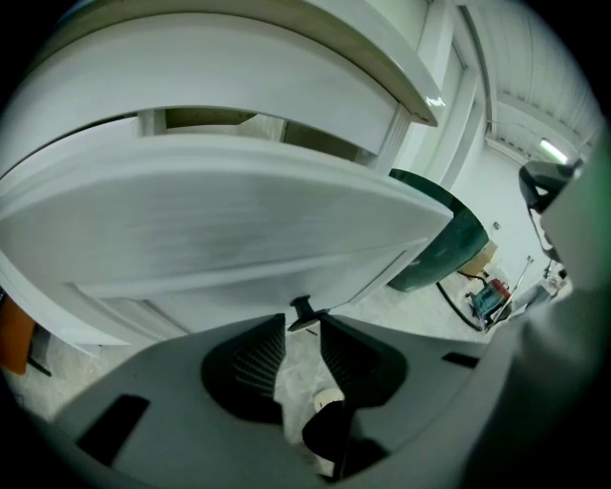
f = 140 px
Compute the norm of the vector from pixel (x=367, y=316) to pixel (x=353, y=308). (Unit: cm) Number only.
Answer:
8.5
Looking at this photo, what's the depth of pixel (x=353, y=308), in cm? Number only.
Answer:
70.2
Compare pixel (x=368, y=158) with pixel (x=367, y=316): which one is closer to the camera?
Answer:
pixel (x=368, y=158)
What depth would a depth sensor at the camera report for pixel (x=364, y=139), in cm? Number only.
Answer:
16.8
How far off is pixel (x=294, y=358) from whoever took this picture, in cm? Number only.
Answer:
47.2
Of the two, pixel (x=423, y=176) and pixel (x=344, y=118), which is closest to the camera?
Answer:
pixel (x=344, y=118)
